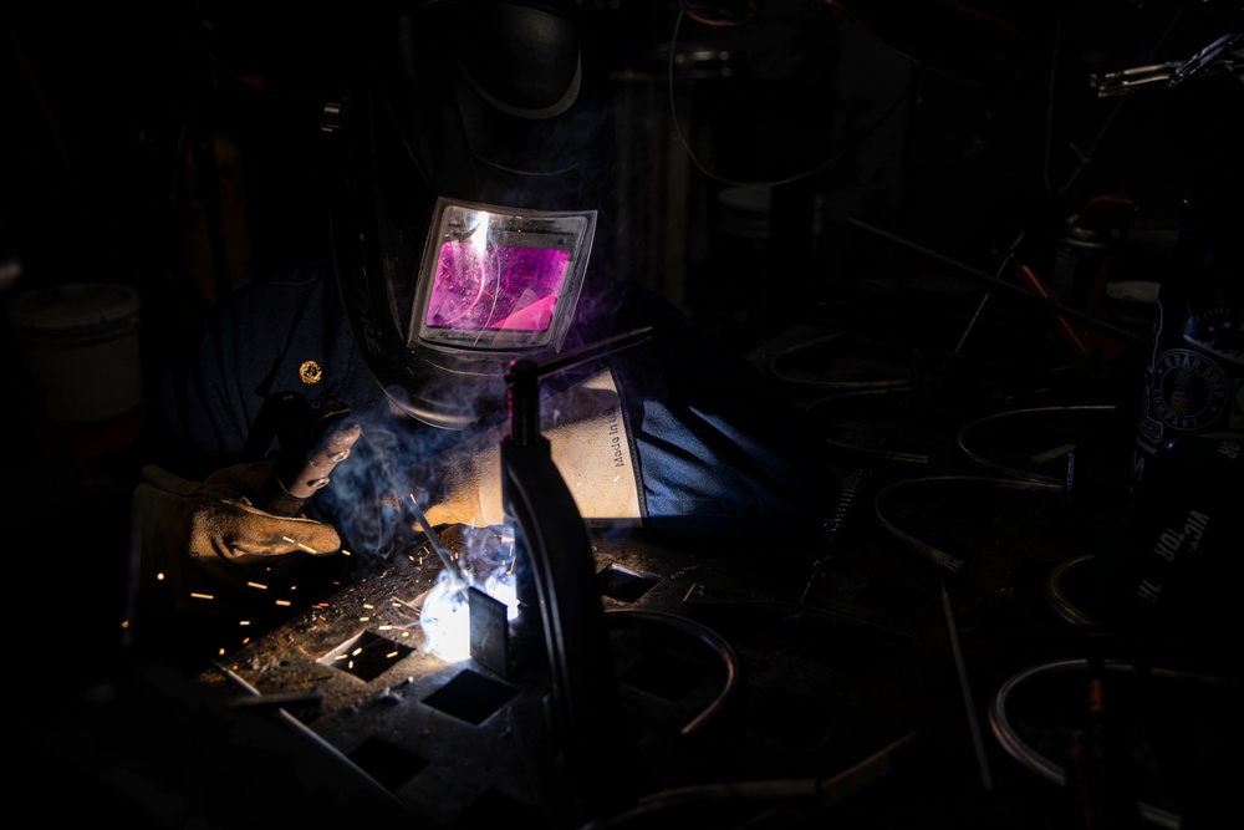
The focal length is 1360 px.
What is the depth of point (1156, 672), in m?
0.89
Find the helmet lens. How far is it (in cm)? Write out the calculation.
Position in the image: (500, 276)
Opposite edges: (416, 306), (591, 243)
Span in pixels = sqrt((591 - 416)**2 + (306 - 243)**2) = 186 px
True span ~ 15.2 cm
Distance from the camera = focal length * true span / span in pixels = 1360 * 15.2 / 186 = 111.1 cm
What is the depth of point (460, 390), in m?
1.06
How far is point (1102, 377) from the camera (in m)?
1.32
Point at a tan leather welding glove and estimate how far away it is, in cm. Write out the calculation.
Position in the image: (572, 453)
Opposite edges: (423, 508), (627, 438)
Span in pixels = sqrt((627 - 423)**2 + (508 - 438)**2) = 216 px
True span ~ 18.6 cm
Distance from the camera = focal length * true span / span in pixels = 1360 * 18.6 / 216 = 117.1 cm
